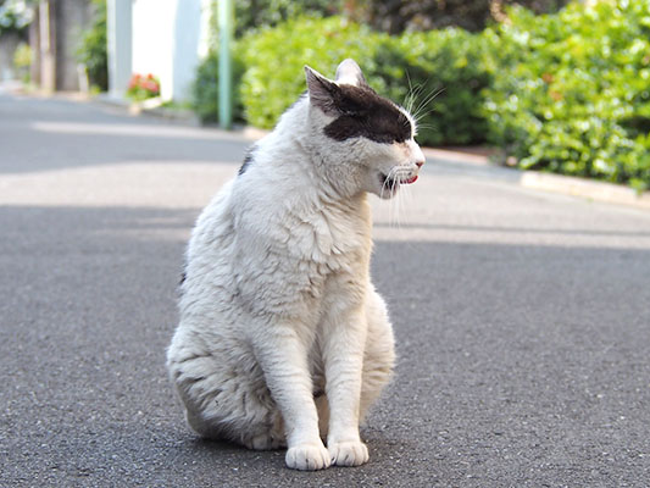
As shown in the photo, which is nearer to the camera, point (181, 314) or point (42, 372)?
point (181, 314)

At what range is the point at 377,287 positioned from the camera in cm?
633

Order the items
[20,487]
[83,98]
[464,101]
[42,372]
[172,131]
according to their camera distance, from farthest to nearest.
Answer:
[83,98] > [172,131] > [464,101] > [42,372] > [20,487]

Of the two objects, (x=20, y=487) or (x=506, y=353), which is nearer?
(x=20, y=487)

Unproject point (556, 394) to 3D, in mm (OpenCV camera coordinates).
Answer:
(939, 610, 4149)

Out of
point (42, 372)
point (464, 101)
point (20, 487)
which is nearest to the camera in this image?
point (20, 487)

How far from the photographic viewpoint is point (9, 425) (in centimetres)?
363

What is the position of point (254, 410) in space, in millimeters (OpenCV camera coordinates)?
(-226, 532, 3262)

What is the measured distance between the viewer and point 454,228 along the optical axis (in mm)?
8619

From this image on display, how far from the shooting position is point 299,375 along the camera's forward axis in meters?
3.11

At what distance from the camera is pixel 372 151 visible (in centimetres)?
310

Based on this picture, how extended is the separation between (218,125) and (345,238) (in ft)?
61.9

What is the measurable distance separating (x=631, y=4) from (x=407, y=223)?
12.4ft

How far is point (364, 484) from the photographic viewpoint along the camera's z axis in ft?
9.97

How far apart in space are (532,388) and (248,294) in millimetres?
1611

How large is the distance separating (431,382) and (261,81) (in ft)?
47.9

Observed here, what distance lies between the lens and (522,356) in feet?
15.6

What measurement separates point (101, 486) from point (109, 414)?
786mm

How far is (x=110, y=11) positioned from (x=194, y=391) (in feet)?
119

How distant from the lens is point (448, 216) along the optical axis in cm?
931

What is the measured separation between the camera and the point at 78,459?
3268 mm

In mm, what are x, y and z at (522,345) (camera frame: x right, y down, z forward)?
(959, 494, 4970)

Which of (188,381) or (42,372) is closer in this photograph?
(188,381)
